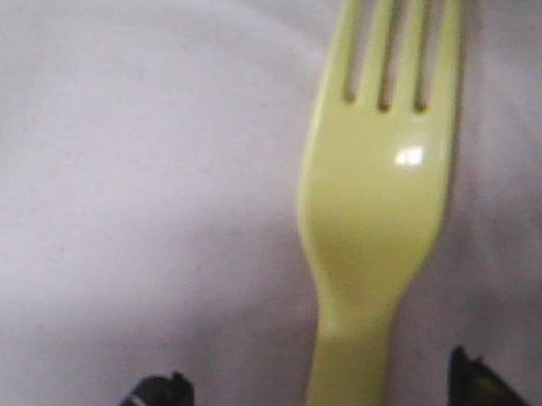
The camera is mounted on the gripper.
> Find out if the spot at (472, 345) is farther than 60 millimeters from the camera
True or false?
True.
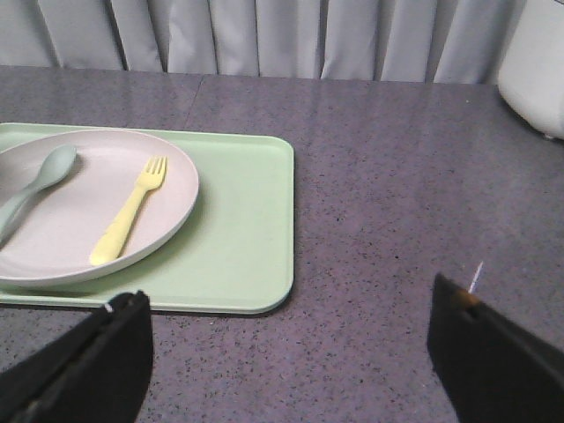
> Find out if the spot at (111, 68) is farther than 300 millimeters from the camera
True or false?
True.
